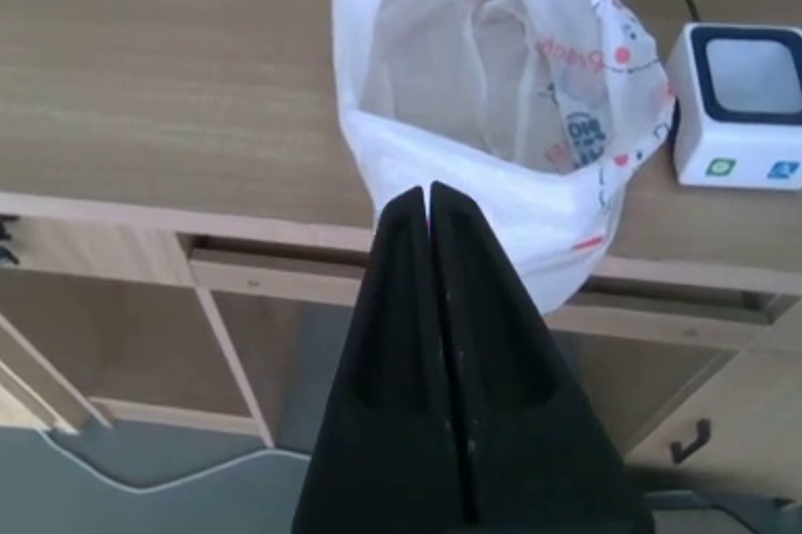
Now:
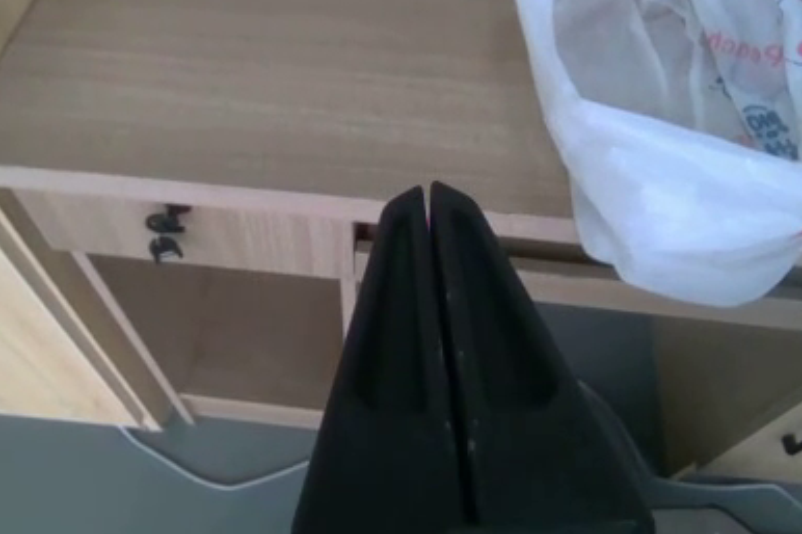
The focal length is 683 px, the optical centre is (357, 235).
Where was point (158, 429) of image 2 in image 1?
[75, 432]
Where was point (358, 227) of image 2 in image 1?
[187, 237]
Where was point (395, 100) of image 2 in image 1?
[219, 109]
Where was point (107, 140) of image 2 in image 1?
out of view
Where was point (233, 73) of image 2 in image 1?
[64, 82]
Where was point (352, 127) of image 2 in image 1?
[170, 136]
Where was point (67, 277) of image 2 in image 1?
out of view
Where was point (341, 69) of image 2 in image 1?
[172, 78]
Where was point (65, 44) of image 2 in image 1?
out of view
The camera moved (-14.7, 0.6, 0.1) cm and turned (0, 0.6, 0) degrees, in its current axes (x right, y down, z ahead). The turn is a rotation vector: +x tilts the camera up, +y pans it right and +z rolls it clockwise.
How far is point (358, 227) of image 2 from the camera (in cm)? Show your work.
Match in image 1: (187, 237)
Lens distortion: small
With the camera's turn undone = (187, 237) rotated by (0, -0.6, 0) degrees = (179, 237)
Shift in x = 179 - 358 = -179 px
Pixels from centre = 179 - 357 = -178 px
Depth = (focal length * move right - pixels from centre * move ahead) / shift = (683 * (-14.7) - (-178) * 0.1) / (-179) = (-10040.1 - (-17.8)) / (-179) = -10022.3 / (-179) = 56.0 cm
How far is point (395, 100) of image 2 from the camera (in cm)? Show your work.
Match in image 1: (219, 109)
Lens distortion: small
With the camera's turn undone = (219, 109) rotated by (0, -0.6, 0) degrees = (212, 109)
Shift in x = 212 - 395 = -183 px
Pixels from centre = 212 - 357 = -145 px
Depth = (focal length * move right - pixels from centre * move ahead) / shift = (683 * (-14.7) - (-145) * 0.1) / (-183) = (-10040.1 - (-14.5)) / (-183) = -10025.6 / (-183) = 54.8 cm
